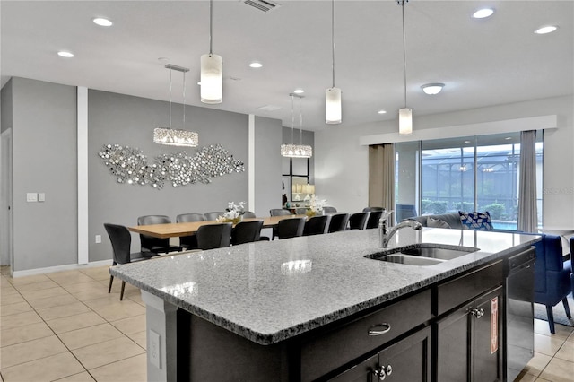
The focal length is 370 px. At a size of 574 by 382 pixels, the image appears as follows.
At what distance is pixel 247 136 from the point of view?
7766 mm

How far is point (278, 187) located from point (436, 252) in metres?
6.06

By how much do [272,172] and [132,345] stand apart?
218 inches

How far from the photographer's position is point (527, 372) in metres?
2.57

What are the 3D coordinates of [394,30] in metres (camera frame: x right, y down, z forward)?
(1.03, -1.55, 3.56)

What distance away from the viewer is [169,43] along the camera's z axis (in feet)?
12.7

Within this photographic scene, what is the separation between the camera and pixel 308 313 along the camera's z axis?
3.45ft

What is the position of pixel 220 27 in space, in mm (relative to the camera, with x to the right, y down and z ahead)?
(-629, -1540, 3467)

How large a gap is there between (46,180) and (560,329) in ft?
21.0

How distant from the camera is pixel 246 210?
7672 mm

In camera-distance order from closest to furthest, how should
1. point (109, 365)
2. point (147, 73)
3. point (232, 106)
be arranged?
point (109, 365) → point (147, 73) → point (232, 106)

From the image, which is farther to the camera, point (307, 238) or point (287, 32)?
point (287, 32)

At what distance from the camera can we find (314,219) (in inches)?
193

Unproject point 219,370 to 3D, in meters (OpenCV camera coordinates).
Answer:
(-0.22, 0.58, 1.20)

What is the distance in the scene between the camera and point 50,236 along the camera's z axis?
536 cm

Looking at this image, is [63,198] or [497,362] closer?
[497,362]

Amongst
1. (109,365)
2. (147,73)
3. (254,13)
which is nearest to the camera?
(109,365)

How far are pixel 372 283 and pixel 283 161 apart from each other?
7919 millimetres

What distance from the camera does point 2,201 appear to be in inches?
229

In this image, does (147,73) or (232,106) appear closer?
(147,73)

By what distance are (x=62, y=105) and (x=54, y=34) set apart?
2.06 metres

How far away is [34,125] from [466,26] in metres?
5.60

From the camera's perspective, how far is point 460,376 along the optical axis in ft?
5.85
